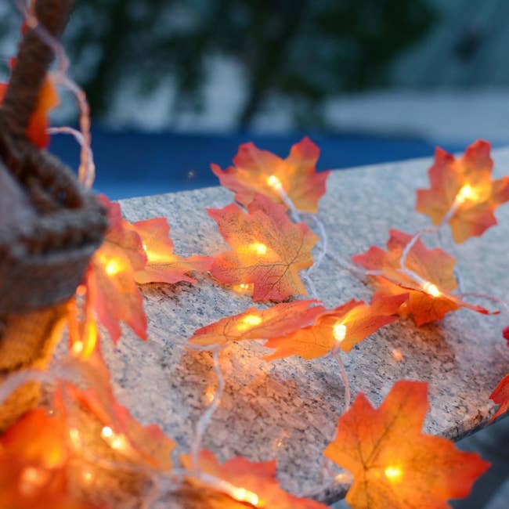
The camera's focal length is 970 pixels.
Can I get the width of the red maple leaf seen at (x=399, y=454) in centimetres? A gripper closing on the red maple leaf seen at (x=399, y=454) needs an opening of about 7.0 cm.
